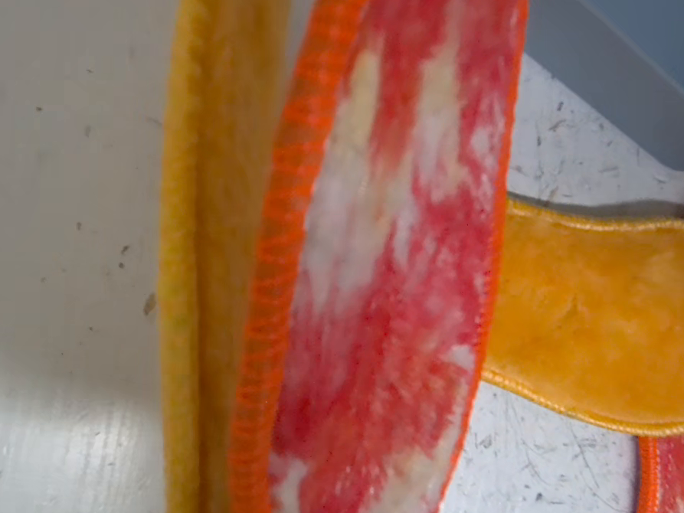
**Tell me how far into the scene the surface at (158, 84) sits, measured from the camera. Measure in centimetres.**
14.2 centimetres

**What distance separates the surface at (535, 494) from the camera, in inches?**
8.4 inches

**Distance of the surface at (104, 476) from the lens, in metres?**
0.145 metres

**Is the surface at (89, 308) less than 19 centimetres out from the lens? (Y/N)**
Y

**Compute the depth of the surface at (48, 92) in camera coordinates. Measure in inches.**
5.2 inches

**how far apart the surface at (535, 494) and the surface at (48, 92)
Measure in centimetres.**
22.1 centimetres

